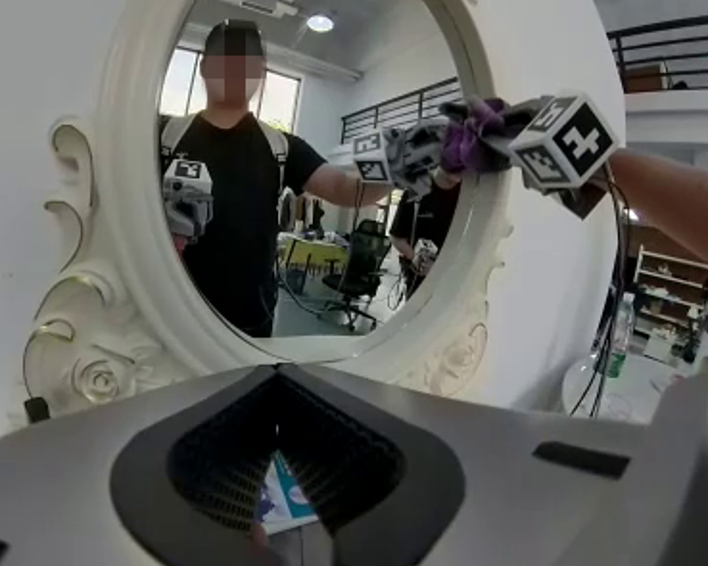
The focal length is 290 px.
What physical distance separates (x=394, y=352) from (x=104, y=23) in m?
0.48

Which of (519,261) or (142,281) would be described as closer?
(142,281)

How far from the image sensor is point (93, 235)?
0.560 feet

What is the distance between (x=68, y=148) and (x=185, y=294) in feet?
0.52

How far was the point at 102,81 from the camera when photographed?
0.13 metres

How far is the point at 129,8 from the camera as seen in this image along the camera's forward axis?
11.8 cm

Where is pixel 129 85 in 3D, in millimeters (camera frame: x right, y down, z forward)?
(-166, -150, 143)

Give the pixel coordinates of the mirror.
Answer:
[306, 127]

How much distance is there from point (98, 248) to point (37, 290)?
76mm

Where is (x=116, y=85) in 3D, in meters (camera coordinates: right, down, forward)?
(-0.175, -0.148, 0.137)

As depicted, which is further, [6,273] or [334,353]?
[334,353]

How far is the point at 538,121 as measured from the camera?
0.27 m

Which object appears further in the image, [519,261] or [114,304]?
[519,261]

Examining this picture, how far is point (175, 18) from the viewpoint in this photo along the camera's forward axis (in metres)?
0.14

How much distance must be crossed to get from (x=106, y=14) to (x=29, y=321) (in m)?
0.28

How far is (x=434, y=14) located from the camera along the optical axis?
0.35m

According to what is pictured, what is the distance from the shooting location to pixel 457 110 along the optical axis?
399mm

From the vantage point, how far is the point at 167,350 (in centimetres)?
23.7
